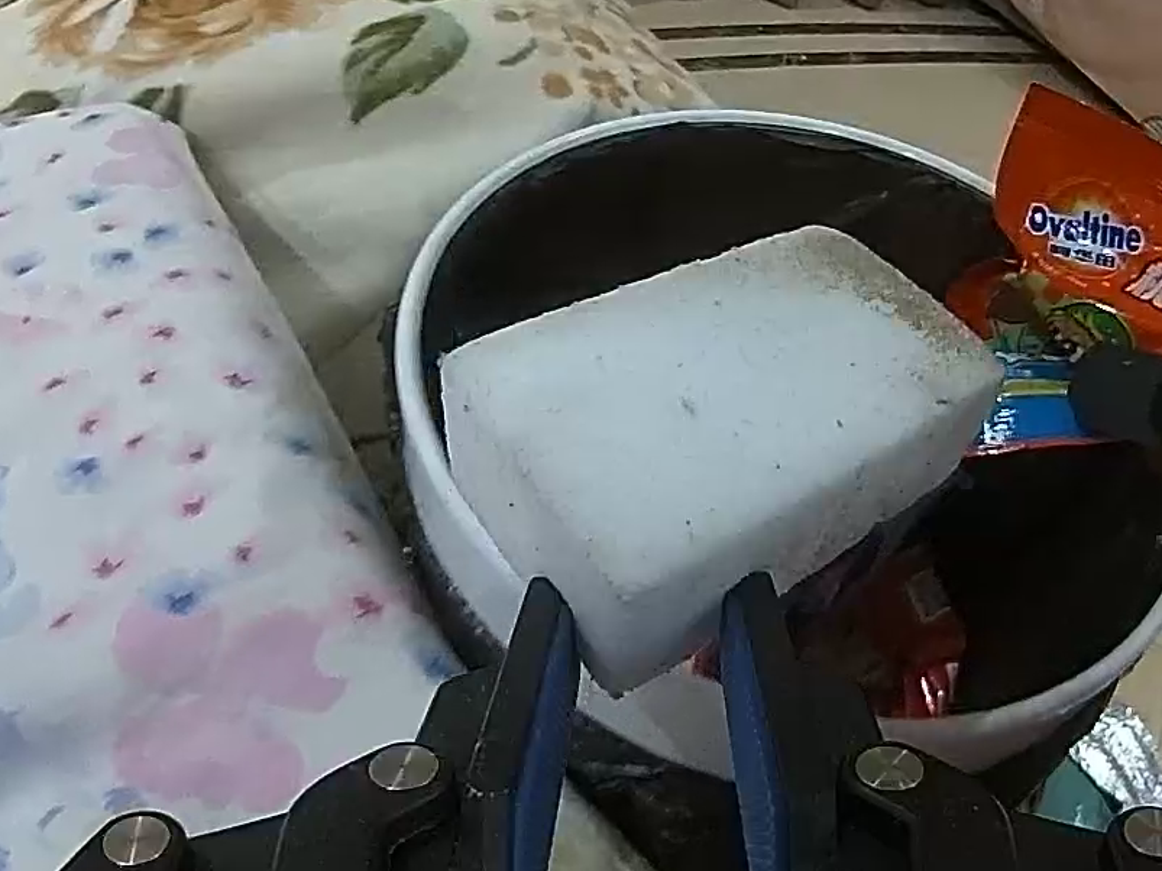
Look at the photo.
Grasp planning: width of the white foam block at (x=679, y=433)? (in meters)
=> Around 0.050 metres.
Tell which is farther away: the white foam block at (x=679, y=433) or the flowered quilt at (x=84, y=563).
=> The flowered quilt.
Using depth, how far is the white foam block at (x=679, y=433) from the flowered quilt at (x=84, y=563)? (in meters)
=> Around 0.155 metres.
